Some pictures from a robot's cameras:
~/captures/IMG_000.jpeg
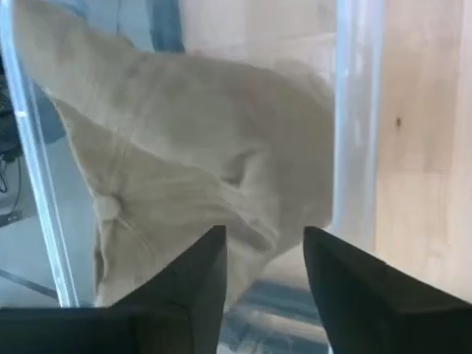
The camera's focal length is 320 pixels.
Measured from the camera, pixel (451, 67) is 202 mm away.
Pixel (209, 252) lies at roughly 84 mm from the camera.
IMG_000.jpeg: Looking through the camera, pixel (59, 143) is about 193 mm away.
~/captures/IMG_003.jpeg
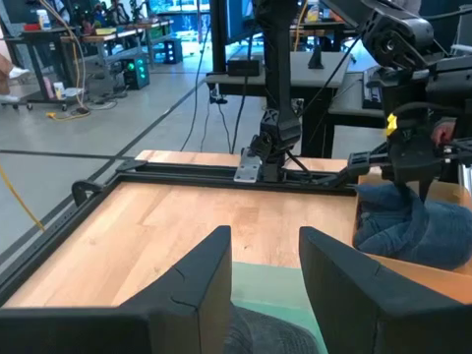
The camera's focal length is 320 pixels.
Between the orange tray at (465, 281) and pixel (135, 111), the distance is 4156 mm.
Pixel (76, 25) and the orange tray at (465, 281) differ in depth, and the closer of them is the orange tray at (465, 281).
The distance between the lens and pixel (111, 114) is 4064 mm.
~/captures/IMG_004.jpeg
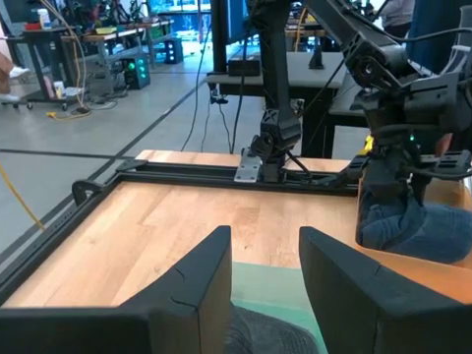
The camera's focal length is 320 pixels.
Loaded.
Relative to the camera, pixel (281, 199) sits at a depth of 688 mm.
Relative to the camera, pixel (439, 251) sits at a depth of 471 mm.
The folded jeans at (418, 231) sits 479 mm from the camera.
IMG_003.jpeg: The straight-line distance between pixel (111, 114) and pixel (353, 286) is 4393 mm.
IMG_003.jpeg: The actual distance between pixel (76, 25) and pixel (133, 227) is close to 4515 mm.
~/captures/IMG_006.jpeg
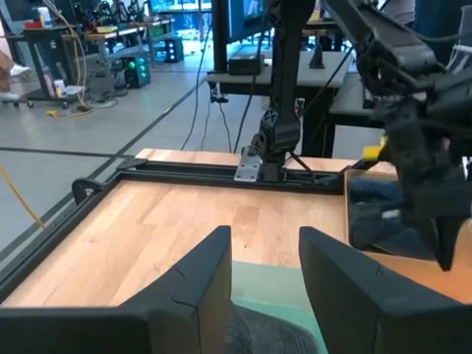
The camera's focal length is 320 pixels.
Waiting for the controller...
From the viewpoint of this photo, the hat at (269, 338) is 342 mm away.
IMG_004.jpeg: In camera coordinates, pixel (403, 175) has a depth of 479 mm.
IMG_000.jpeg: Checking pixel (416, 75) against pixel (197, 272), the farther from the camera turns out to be pixel (416, 75).
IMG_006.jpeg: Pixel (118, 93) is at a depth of 4811 mm.
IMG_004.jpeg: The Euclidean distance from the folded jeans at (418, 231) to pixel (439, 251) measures 40 mm.
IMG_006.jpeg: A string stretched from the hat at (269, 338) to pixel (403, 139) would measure 270 mm.
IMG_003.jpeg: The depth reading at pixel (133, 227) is 617 mm.
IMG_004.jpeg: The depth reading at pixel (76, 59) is 4230 mm.
